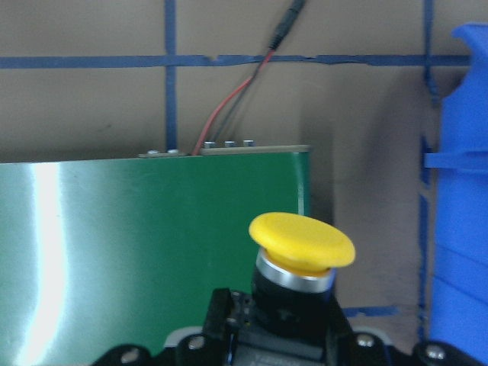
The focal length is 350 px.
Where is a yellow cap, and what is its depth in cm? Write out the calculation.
Position in the image: (302, 244)
Edge pixels: (249, 227), (352, 261)
Apparent size = √((352 - 249)² + (261 - 227)²) = 108 px
Physical size ≈ 4.2 cm
Depth = focal length · physical size / apparent size = 350 · 4.2 / 108 = 13.6 cm
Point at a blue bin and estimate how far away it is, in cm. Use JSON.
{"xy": [460, 286], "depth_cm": 29.9}
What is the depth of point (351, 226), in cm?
33.9
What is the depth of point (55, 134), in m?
0.318
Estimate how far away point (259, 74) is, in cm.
32.5
